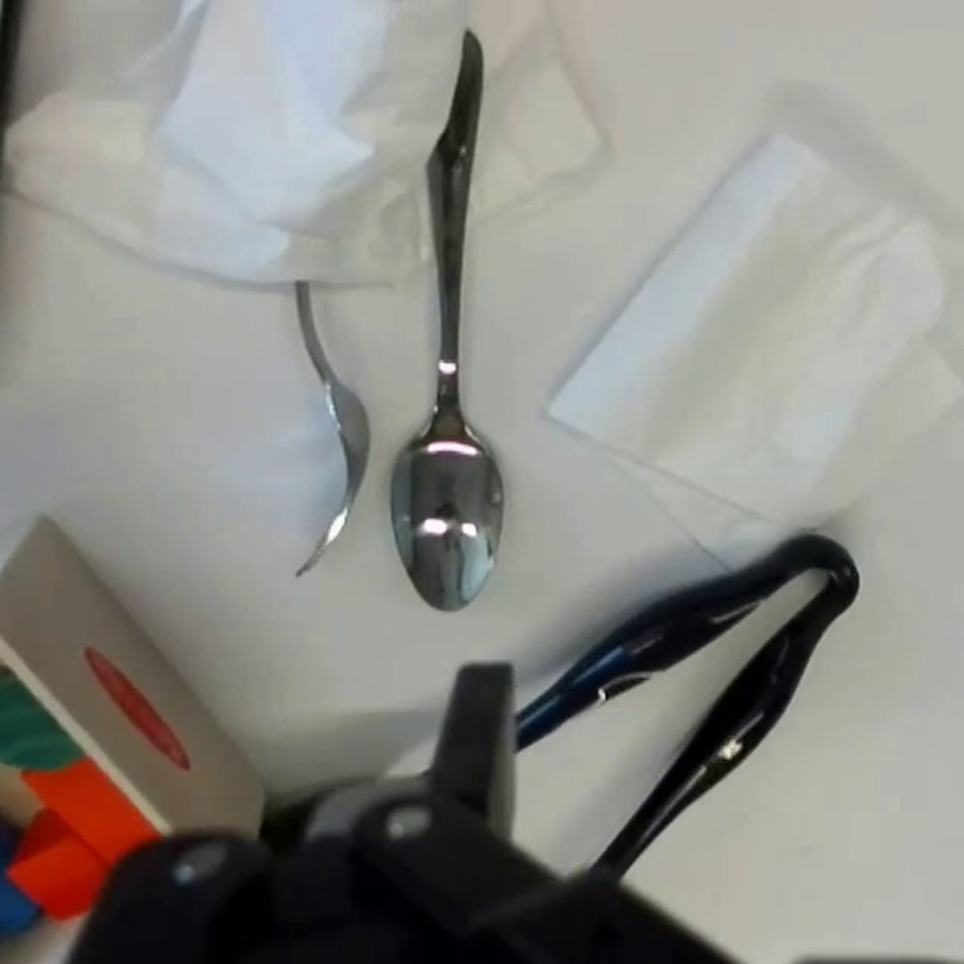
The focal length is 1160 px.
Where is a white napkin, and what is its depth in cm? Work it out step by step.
Position in the image: (761, 382)
Endpoints: (662, 500), (908, 210)
Apparent span = √((908 - 662)² + (500 - 210)²) = 380 px
Real span ≈ 12.3 cm
Distance from the camera = focal length × real span / apparent span = 1160 × 12.3 / 380 = 37.5 cm
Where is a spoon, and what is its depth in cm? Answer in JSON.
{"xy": [444, 473], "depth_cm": 37.2}
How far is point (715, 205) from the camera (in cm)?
36.0
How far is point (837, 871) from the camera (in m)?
0.50
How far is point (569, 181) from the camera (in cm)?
35.2
